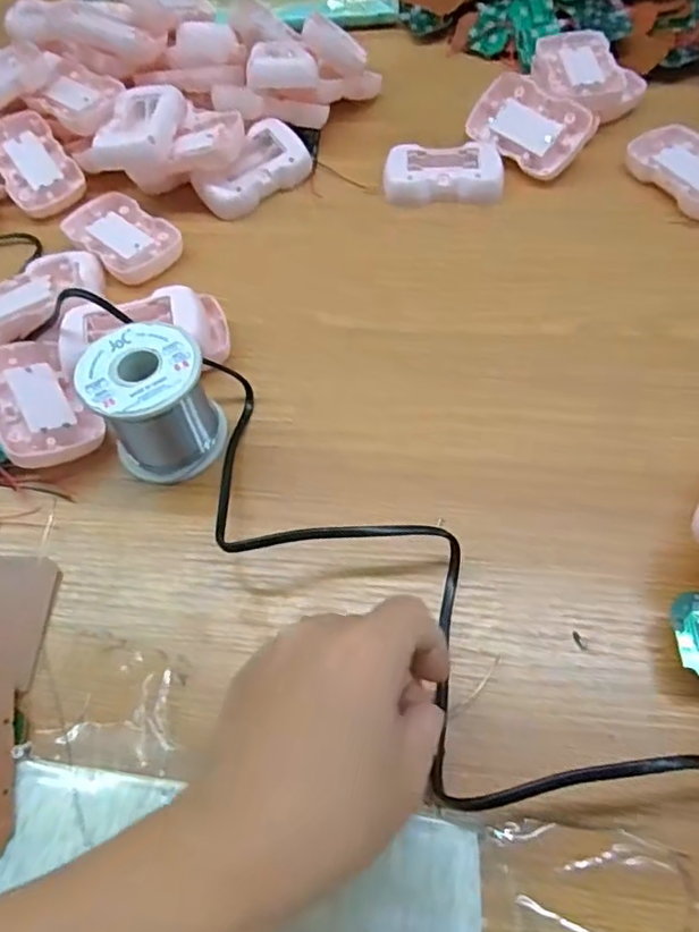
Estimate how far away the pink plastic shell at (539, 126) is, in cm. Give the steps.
Edges: (482, 94), (577, 154)
True size ≈ 8.5 cm
Apparent size = √((577 − 482)² + (154 − 94)²) = 112 px
Focal length ≈ 650 px
Depth = focal length × true size / apparent size = 650 × 8.5 / 112 = 49.3 cm
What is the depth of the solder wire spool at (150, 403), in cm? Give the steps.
Edges: (110, 332), (201, 473)
True size ≈ 9.1 cm
Apparent size = √((201 − 110)² + (473 − 332)²) = 168 px
Depth = focal length × true size / apparent size = 650 × 9.1 / 168 = 35.2 cm
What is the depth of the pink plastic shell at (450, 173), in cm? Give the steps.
Edges: (382, 175), (504, 172)
True size ≈ 9.0 cm
Apparent size = √((504 − 382)² + (175 − 172)²) = 122 px
Depth = focal length × true size / apparent size = 650 × 9.0 / 122 = 48.0 cm
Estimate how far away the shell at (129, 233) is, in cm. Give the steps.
Edges: (82, 204), (164, 272)
True size ≈ 7.7 cm
Apparent size = √((164 − 82)² + (272 − 204)²) = 107 px
Depth = focal length × true size / apparent size = 650 × 7.7 / 107 = 46.8 cm
